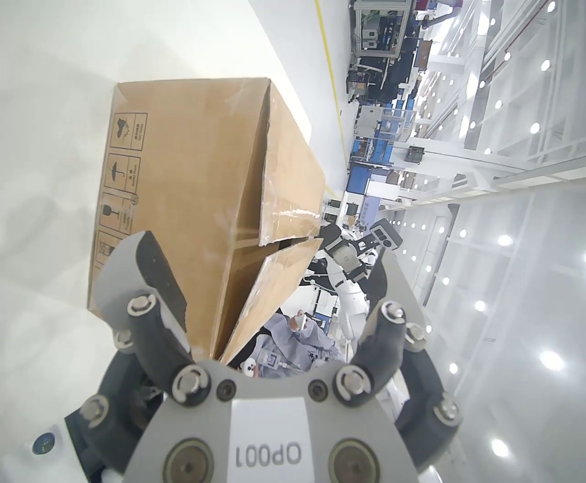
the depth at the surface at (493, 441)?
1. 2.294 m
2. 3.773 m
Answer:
2. 3.773 m
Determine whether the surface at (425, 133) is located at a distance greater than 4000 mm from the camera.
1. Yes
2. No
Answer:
1. Yes
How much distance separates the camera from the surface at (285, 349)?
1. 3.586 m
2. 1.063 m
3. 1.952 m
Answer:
2. 1.063 m
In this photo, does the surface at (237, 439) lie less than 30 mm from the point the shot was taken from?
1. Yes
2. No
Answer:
2. No
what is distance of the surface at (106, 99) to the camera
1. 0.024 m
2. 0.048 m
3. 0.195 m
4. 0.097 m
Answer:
3. 0.195 m
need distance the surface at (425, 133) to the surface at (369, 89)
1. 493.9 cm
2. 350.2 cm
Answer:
2. 350.2 cm
